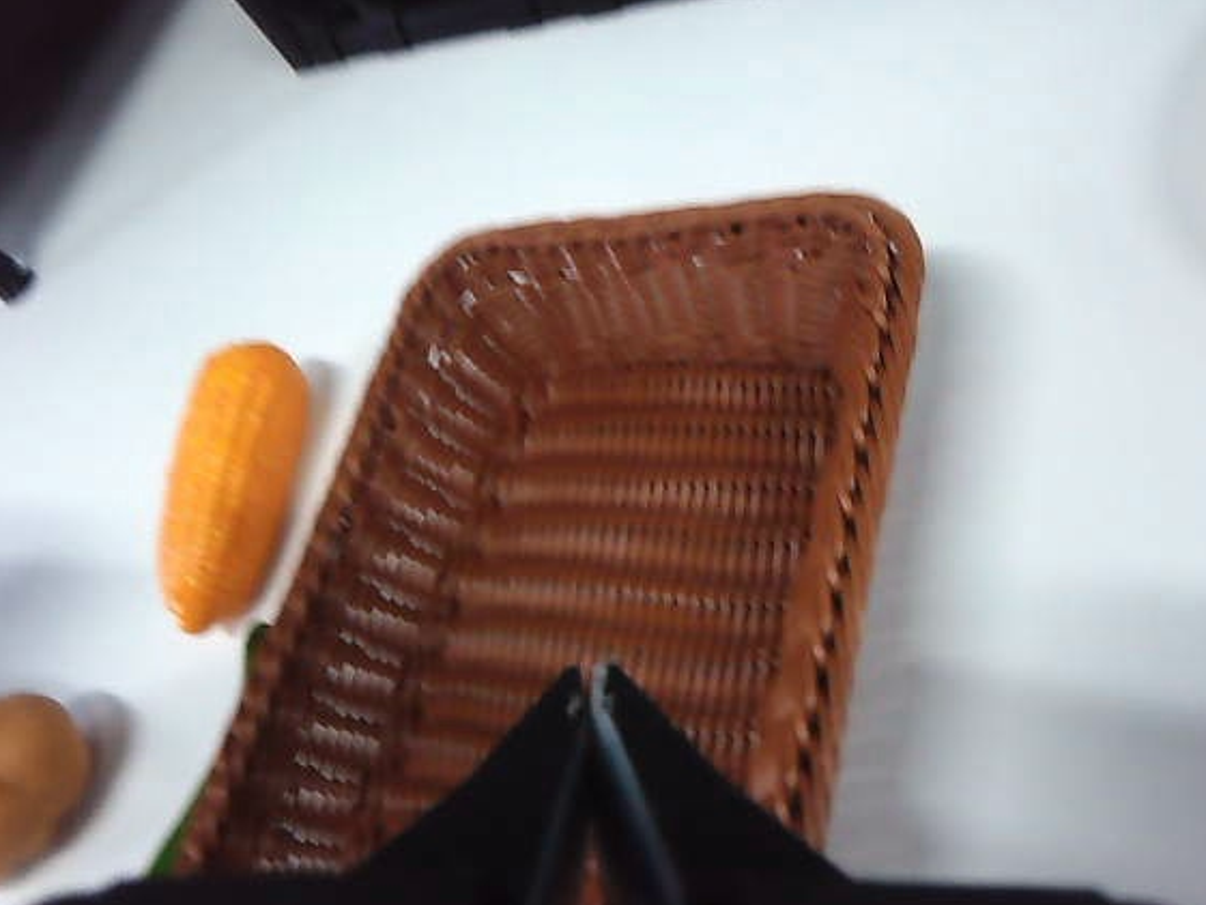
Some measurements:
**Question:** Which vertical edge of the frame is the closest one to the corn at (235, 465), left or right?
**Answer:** Left.

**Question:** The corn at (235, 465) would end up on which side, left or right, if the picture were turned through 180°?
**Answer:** Right.

